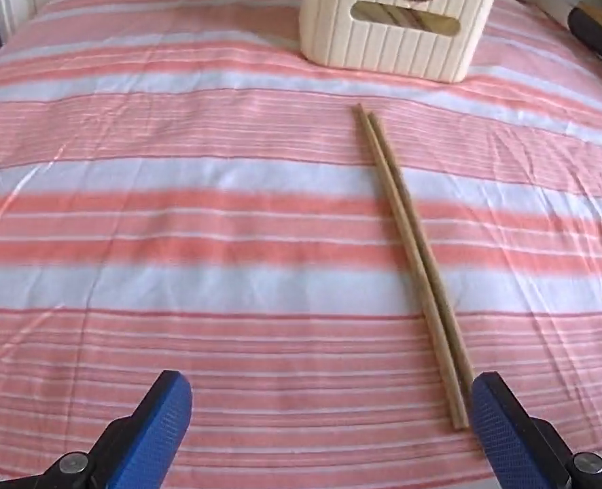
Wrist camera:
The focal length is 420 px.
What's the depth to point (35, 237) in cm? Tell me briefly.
About 20.3 centimeters from the camera.

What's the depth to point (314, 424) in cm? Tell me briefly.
About 16.0 centimeters from the camera.

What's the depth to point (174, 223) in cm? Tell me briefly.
About 21.9 centimeters from the camera.

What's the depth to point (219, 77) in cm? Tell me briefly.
About 31.4 centimeters from the camera.

